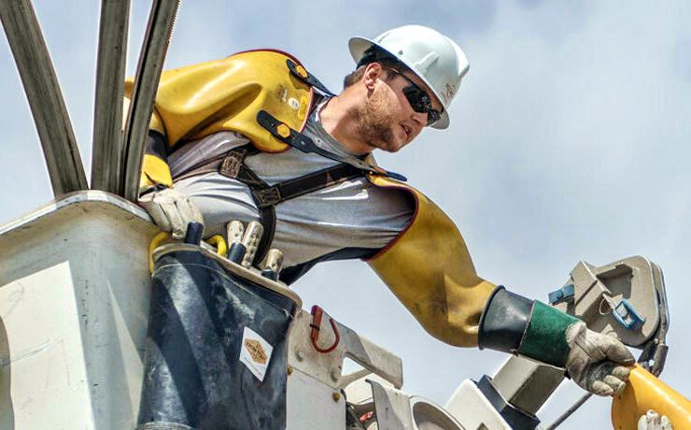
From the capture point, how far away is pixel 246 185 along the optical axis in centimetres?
569

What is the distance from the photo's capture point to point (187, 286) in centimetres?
406

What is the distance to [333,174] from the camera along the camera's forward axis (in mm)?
5938

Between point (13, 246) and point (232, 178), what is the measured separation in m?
1.58

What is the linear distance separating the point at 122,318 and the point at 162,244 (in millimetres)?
307

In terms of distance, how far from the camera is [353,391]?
17.4 feet

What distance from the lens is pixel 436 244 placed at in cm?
621

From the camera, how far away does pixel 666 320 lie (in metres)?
6.12

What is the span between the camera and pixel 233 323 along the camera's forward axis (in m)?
4.09

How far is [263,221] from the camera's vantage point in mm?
5672

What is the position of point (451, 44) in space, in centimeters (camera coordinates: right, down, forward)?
(46, -74, 642)

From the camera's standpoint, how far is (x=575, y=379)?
5.85 meters

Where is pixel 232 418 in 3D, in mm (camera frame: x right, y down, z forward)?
(-301, 538, 3924)

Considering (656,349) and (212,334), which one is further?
(656,349)

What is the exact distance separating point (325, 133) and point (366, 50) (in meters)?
0.57

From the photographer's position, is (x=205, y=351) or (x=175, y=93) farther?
(x=175, y=93)

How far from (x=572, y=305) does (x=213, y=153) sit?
1793 mm

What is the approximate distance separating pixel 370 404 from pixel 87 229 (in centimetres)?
152

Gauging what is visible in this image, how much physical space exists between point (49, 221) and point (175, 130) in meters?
1.56

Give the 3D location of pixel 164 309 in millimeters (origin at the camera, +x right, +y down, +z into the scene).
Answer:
(-490, 257, 4012)
